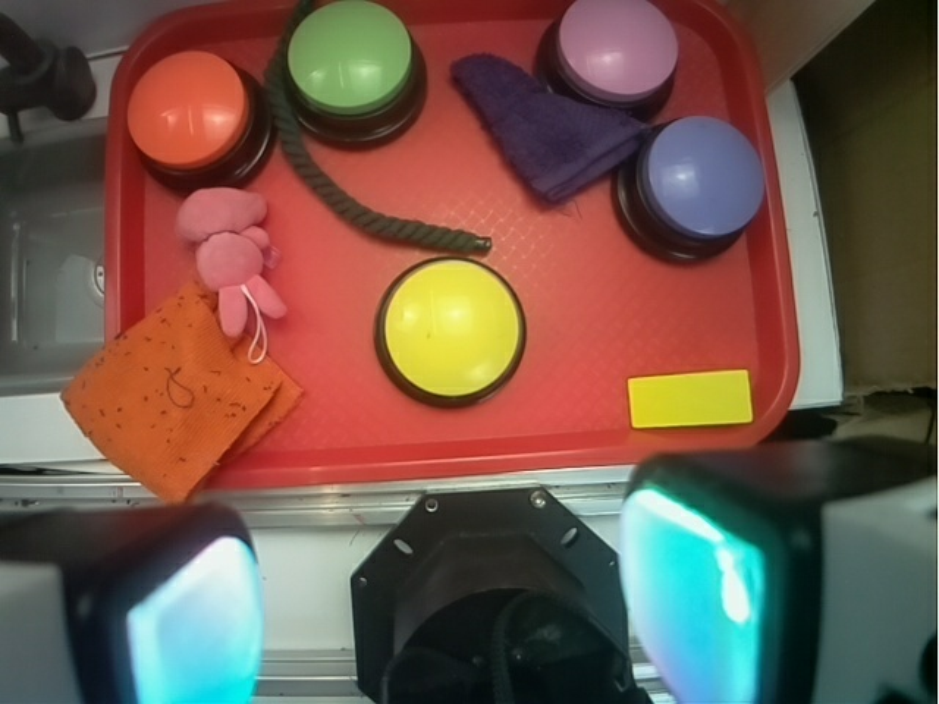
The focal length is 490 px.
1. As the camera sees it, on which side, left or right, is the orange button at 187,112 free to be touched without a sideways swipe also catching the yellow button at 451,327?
left
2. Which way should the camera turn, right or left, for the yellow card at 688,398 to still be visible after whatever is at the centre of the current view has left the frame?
right
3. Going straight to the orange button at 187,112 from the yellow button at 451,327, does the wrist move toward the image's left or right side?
left
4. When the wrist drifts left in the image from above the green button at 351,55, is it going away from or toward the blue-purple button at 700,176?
away from
